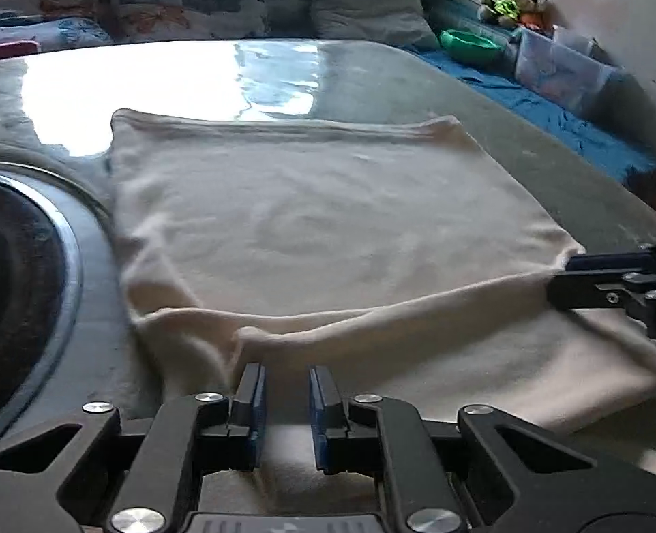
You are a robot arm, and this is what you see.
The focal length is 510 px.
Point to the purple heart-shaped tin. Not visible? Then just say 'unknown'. unknown
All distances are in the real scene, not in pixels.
Give an estimate of the distance between the spot at pixel (344, 228) and the spot at pixel (95, 386). 16.1 centimeters
Give the pixel coordinates of a cream garment. Not visible? Then just say 'unknown'. (318, 218)
what depth is the spot at pixel (361, 303) at 23.7 centimeters
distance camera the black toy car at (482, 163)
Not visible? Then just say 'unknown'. unknown
